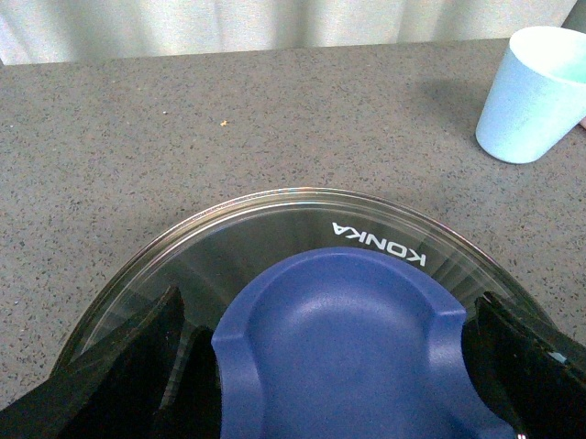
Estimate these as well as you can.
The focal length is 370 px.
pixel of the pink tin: No pink tin in this image
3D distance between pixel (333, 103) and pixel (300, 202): 21.7 cm
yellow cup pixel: No yellow cup in view
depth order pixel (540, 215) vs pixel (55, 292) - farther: Pixel (540, 215)
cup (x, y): (536, 93)
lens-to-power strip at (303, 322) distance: Not found
